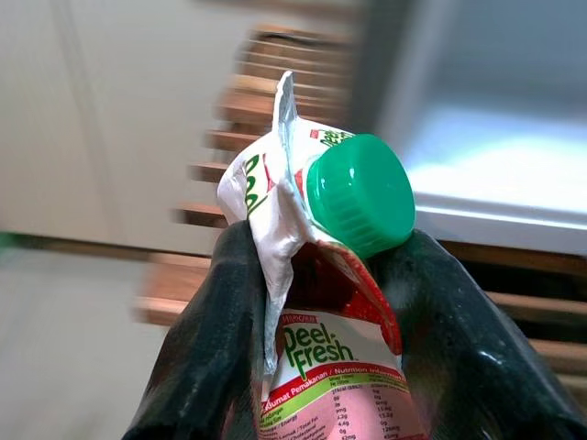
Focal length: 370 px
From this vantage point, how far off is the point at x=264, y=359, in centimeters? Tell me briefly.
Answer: The distance between the lens and the point at x=264, y=359 is 8.1 centimeters.
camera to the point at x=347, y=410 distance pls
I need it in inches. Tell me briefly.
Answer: The point at x=347, y=410 has a depth from the camera of 3.4 inches.
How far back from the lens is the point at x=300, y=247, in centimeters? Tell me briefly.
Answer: The point at x=300, y=247 is at a depth of 7.6 centimeters.
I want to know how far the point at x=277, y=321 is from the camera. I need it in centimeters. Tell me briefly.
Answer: The camera sees the point at x=277, y=321 at a depth of 8.1 centimeters.
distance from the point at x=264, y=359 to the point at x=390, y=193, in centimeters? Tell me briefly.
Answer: Taking depth into account, the point at x=264, y=359 and the point at x=390, y=193 are 4.5 centimeters apart.
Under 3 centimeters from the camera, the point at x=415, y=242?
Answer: no
